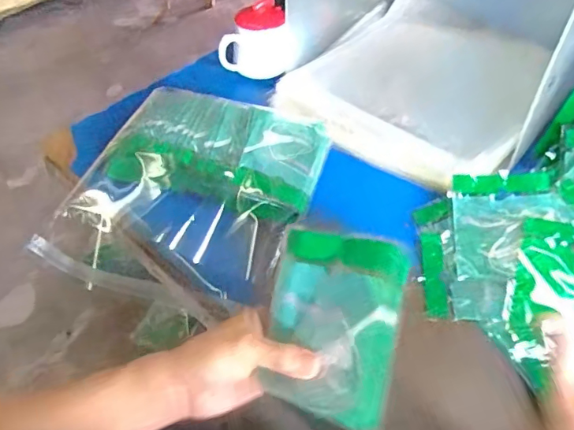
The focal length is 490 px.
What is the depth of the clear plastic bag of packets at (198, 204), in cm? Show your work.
Edge pixels: (242, 103), (129, 296)
Real size ≈ 28.0 cm
Apparent size = √((242 − 129)² + (296 − 103)²) = 224 px
Distance = focal length × real size ÷ apparent size = 490 × 28.0 ÷ 224 = 61.2 cm
